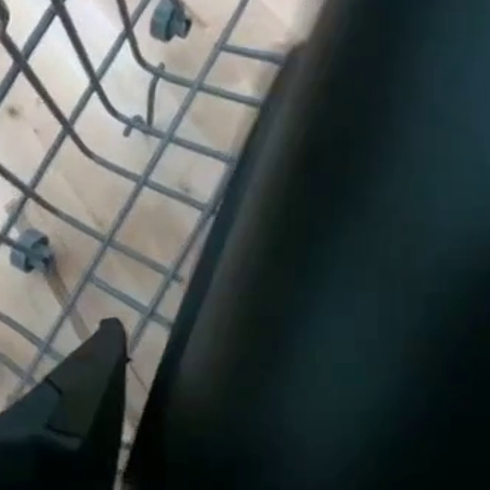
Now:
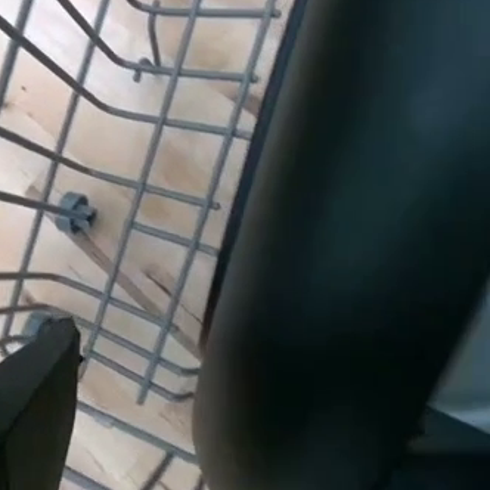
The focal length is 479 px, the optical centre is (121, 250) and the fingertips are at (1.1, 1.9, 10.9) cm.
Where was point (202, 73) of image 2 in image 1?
[193, 145]
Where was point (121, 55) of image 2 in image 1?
[116, 107]
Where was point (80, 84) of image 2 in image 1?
[70, 124]
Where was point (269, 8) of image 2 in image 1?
[264, 101]
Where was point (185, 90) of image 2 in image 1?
[172, 157]
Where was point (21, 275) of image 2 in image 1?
out of view
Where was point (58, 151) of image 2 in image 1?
[31, 185]
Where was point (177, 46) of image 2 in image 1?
[174, 113]
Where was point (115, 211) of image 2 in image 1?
[75, 259]
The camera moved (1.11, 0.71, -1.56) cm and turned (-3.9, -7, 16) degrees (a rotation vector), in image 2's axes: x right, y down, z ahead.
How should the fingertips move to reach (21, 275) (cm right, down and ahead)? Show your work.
Same point in image 1: out of view, so can't triangulate
Estimated depth ~ 30.1 cm
Right of the camera = (x - centre x) * depth / focal length = (21 - 121) * 30.1 / 479 = -6.3 cm
Down from the camera = (y - centre y) * depth / focal length = (275 - 250) * 30.1 / 479 = 1.6 cm
From the fingertips = (right, down, depth) - fingertips = (-6.3, 1.6, 30.1) - (1.1, 1.9, 10.9) = (-7.4, -0.3, 19.2) cm
Is that point where the fingertips would close? no
